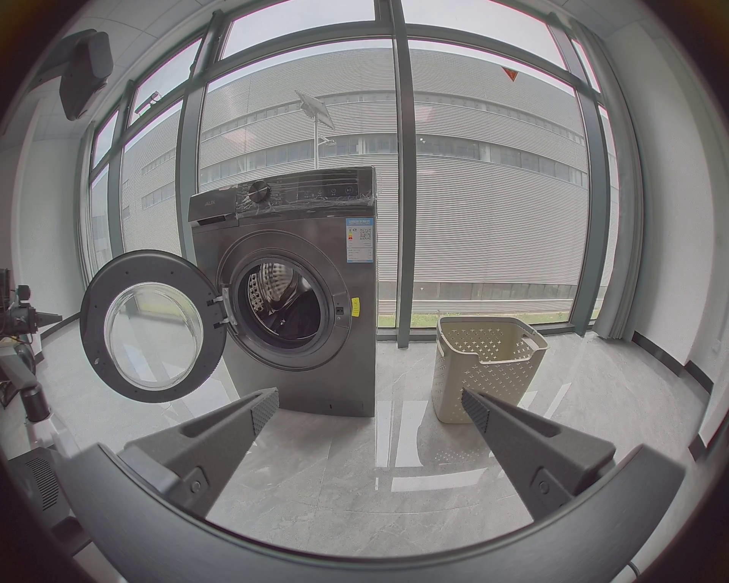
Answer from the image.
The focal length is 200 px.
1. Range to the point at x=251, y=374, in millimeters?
Around 651 millimeters
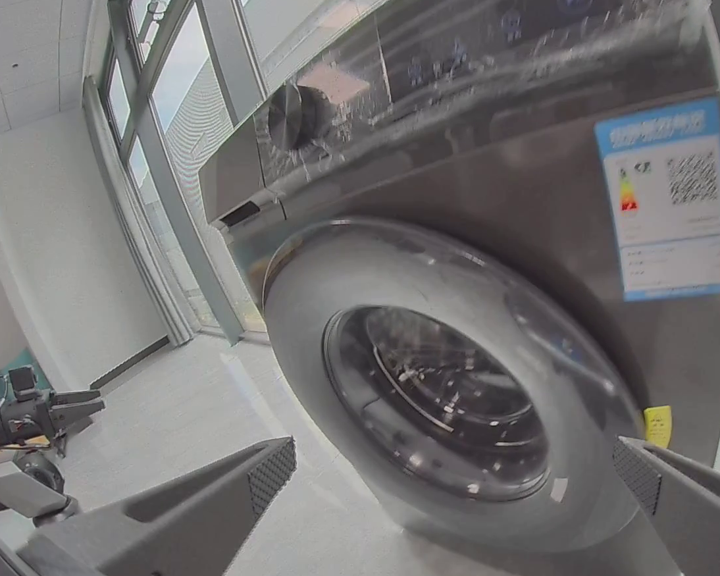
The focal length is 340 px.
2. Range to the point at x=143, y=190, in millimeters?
Around 3151 millimeters
